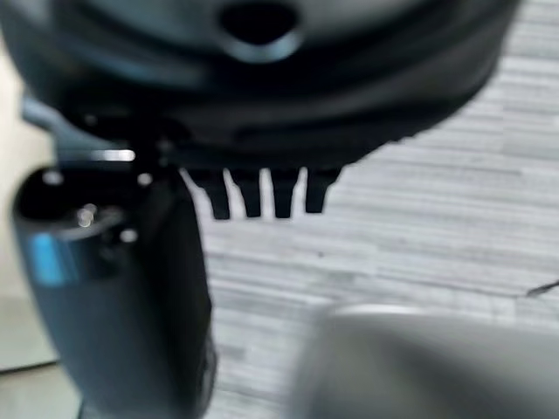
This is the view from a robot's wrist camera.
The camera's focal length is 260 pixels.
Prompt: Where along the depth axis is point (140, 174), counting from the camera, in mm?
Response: The camera is 68 millimetres from point (140, 174).

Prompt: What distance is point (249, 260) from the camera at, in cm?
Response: That's 63.1 centimetres.

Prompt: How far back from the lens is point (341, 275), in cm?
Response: About 59.5 centimetres from the camera.

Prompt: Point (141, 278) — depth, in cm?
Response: Close to 6.6 centimetres.

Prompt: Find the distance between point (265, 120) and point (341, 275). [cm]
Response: They're about 57.7 centimetres apart.

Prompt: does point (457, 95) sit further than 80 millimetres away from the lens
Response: No.

